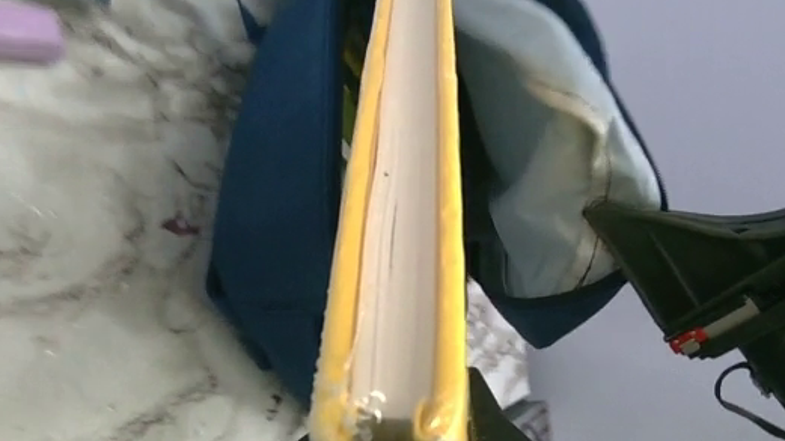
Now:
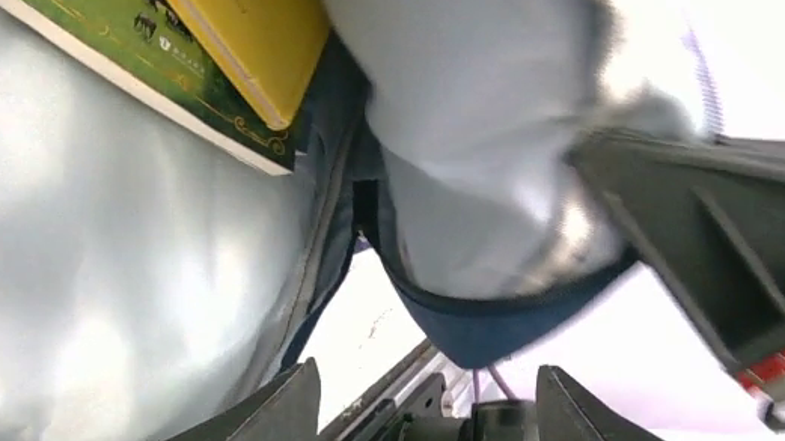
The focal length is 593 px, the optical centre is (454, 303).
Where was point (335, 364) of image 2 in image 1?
hidden
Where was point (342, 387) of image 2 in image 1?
hidden
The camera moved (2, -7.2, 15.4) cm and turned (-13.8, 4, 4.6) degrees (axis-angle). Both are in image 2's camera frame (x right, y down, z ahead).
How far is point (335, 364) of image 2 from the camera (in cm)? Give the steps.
Same point in image 1: hidden, so can't triangulate
Estimated depth ≈ 43.9 cm
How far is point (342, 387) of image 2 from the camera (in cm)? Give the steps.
Same point in image 1: hidden, so can't triangulate
Estimated depth ≈ 44.7 cm
